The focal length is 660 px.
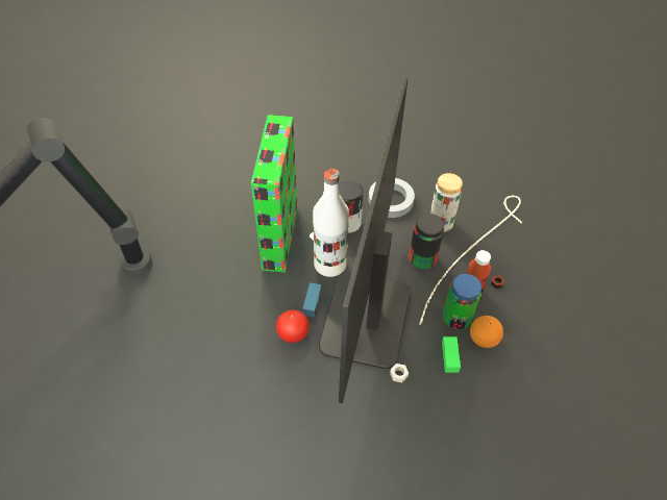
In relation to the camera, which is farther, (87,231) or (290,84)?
(290,84)

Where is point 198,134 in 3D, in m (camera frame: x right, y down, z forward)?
(-0.371, -0.316, 1.803)

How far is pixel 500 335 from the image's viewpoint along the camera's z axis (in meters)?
1.379

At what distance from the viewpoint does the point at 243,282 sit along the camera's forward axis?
4.947 ft

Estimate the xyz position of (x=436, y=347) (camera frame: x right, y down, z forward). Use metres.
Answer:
(0.220, 0.209, 1.414)

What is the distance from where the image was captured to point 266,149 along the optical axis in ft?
4.428

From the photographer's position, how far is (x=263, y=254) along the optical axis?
1.479 m

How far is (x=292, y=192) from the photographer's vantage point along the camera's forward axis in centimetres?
151.9

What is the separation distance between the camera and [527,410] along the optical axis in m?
1.329

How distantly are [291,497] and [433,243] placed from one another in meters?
0.607

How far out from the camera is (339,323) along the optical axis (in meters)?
1.435

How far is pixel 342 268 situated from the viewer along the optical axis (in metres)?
1.516

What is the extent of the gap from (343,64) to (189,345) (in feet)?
3.371

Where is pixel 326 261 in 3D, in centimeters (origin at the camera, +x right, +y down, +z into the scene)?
(-1.5, 2.7, 147.7)

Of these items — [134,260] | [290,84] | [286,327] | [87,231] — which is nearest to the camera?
[286,327]

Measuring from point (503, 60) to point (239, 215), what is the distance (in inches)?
38.52

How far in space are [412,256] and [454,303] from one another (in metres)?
0.193

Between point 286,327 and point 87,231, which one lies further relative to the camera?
point 87,231

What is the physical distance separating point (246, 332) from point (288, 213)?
282 mm

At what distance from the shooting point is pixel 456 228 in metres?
1.614

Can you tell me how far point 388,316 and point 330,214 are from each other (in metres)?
0.267

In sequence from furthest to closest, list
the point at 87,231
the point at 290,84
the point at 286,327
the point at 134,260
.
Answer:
the point at 290,84 > the point at 87,231 > the point at 134,260 > the point at 286,327
